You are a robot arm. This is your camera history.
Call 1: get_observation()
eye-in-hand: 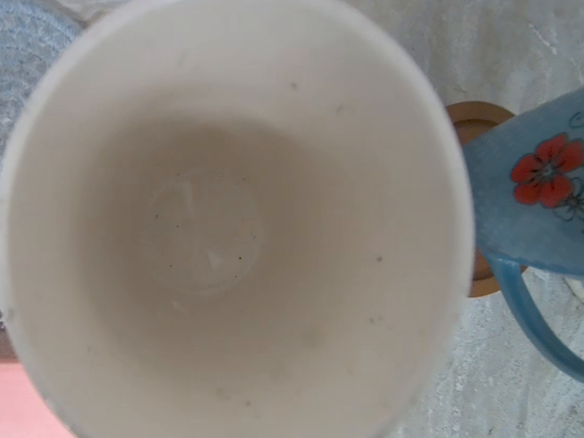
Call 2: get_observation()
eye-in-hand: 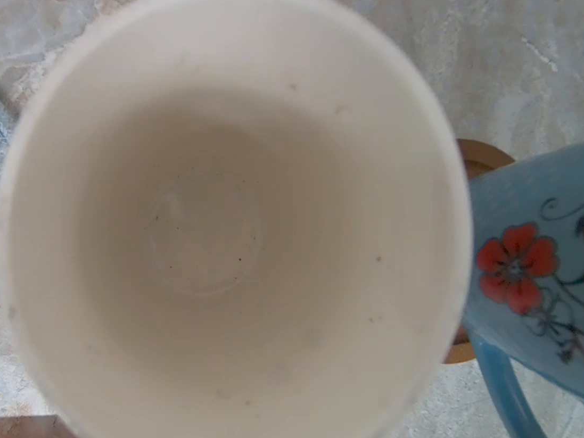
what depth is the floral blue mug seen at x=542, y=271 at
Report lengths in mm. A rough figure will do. 120
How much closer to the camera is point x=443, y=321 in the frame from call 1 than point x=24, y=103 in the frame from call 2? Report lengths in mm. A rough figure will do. 79
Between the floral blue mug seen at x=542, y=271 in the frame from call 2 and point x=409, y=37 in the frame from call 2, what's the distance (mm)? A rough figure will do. 139
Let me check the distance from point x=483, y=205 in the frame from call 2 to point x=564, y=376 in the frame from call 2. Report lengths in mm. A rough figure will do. 56
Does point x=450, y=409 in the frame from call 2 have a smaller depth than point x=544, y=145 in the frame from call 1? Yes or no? no
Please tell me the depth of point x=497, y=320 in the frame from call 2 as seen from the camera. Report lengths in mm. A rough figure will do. 139
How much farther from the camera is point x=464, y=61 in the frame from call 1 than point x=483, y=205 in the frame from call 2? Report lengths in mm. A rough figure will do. 109
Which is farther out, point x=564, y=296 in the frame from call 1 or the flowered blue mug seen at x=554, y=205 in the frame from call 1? point x=564, y=296 in the frame from call 1
